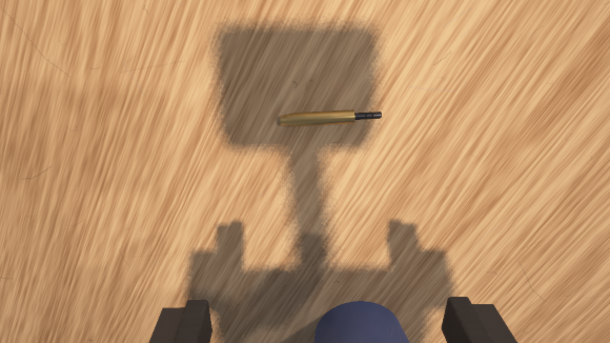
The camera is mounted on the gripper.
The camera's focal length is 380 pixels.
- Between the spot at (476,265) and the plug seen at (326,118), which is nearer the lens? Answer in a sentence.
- Of the plug seen at (326,118) and the spot at (476,265), nearest the camera position is the plug seen at (326,118).
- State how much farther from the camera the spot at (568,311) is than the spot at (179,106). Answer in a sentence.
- From the viewpoint, the spot at (568,311) is farther than the spot at (179,106) by approximately 58 millimeters.
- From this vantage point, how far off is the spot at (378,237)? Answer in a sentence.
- The spot at (378,237) is at a depth of 230 millimeters.
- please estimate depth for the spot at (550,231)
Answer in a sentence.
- Along the camera's viewing axis, the spot at (550,231) is 230 millimeters out.
